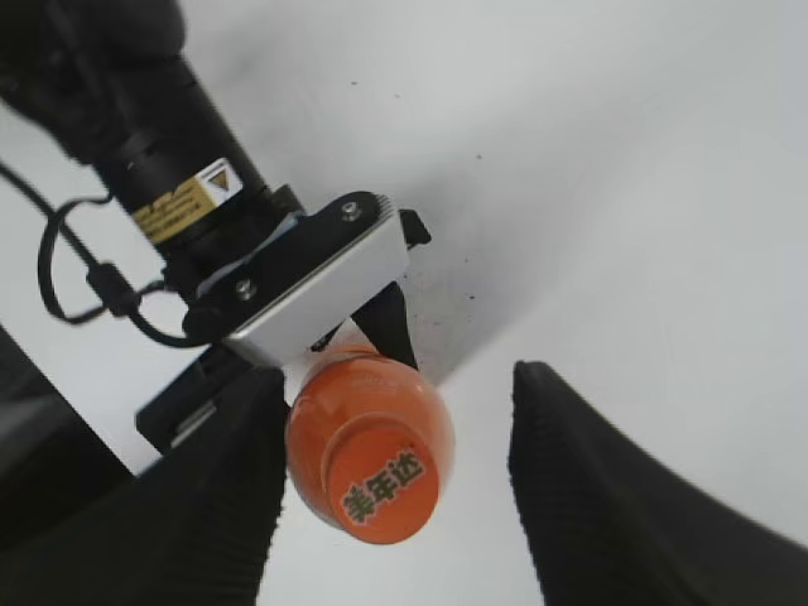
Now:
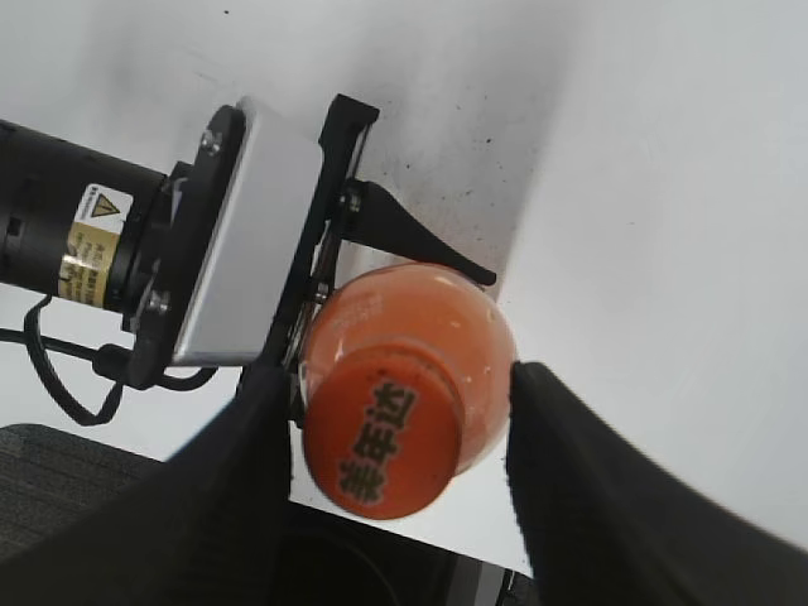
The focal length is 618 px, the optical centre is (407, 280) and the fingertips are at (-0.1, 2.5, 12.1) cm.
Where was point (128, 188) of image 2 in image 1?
[242, 178]
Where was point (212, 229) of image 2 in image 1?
[315, 267]
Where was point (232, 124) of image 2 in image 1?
[371, 209]
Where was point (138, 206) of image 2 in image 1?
[241, 196]
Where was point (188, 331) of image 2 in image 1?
[255, 324]
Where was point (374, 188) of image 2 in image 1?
[396, 288]
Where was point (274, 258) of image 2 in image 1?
[333, 309]
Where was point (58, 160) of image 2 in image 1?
[211, 126]
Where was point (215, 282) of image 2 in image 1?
[294, 302]
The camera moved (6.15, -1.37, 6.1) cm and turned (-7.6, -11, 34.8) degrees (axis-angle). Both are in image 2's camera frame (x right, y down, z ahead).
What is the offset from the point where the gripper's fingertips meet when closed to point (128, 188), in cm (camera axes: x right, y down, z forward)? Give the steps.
In image 1: (242, 178)
Lens distortion: small
Without the rotation = (242, 178) rotated by (7.6, 11, -34.8) degrees = (304, 179)
Shift in x = 304 - 128 = 176 px
Pixels from centre = 304 - 407 = -103 px
Depth = (focal length × move right - pixels from centre × move ahead) / shift = (618 × 6.15 - (-103) × 6.1) / 176 = (3800.7 - (-628.3)) / 176 = 4429 / 176 = 25.2 cm
Right of the camera = (x - centre x) × depth / focal length = (128 - 407) × 25.2 / 618 = -11.4 cm
Down from the camera = (y - centre y) × depth / focal length = (188 - 280) × 25.2 / 618 = -3.8 cm
Offset = (right, down, depth) - fingertips = (-11.4, -3.8, 25.2) - (-0.1, 2.5, 12.1) = (-11.3, -6.3, 13.1) cm
Between the fingers? no
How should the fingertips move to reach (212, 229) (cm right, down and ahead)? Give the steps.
In image 1: (315, 267)
Lens distortion: small
Without the rotation = (315, 267) rotated by (7.6, 11, -34.8) degrees = (412, 210)
Shift in x = 412 - 212 = 200 px
Pixels from centre = 412 - 407 = 5 px
Depth = (focal length × move right - pixels from centre × move ahead) / shift = (618 × 6.15 - 5 × 6.1) / 200 = (3800.7 - 30.5) / 200 = 3770.2 / 200 = 18.9 cm
Right of the camera = (x - centre x) × depth / focal length = (212 - 407) × 18.9 / 618 = -6.0 cm
Down from the camera = (y - centre y) × depth / focal length = (229 - 280) × 18.9 / 618 = -1.6 cm
Offset = (right, down, depth) - fingertips = (-6.0, -1.6, 18.9) - (-0.1, 2.5, 12.1) = (-5.9, -4.1, 6.8) cm
Between the fingers? no
